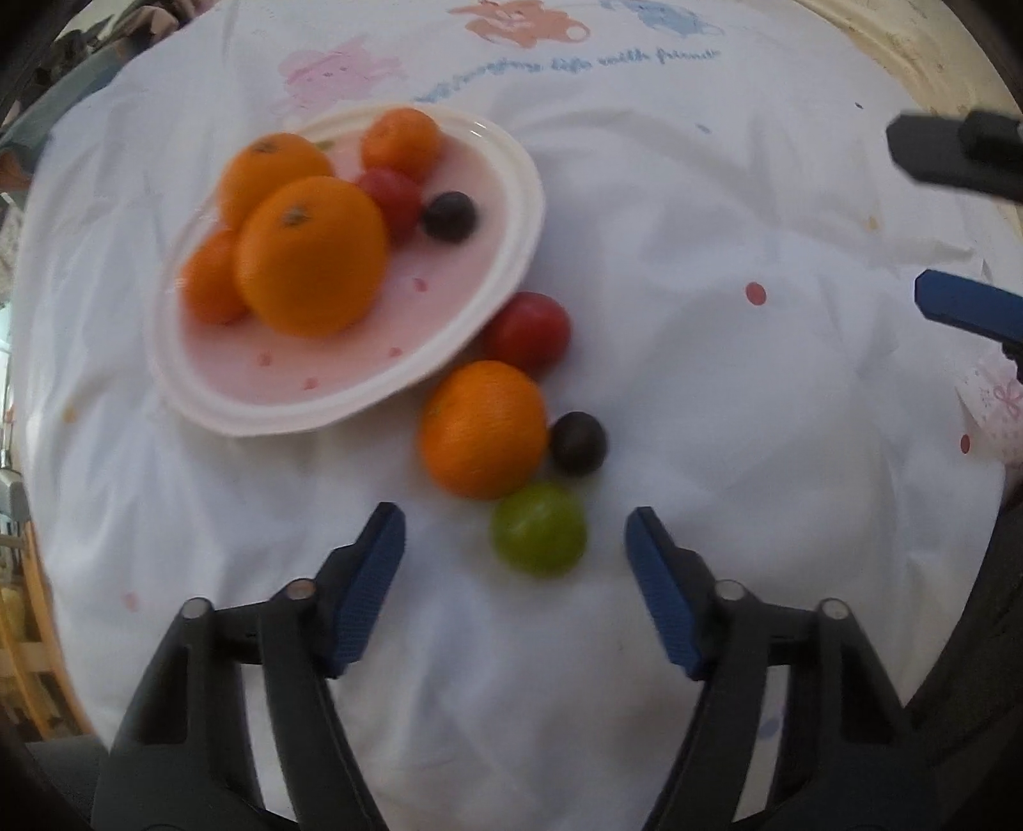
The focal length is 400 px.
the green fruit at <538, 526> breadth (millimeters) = 29
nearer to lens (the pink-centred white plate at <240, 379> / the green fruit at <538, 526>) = green fruit
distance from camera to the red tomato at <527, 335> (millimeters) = 131
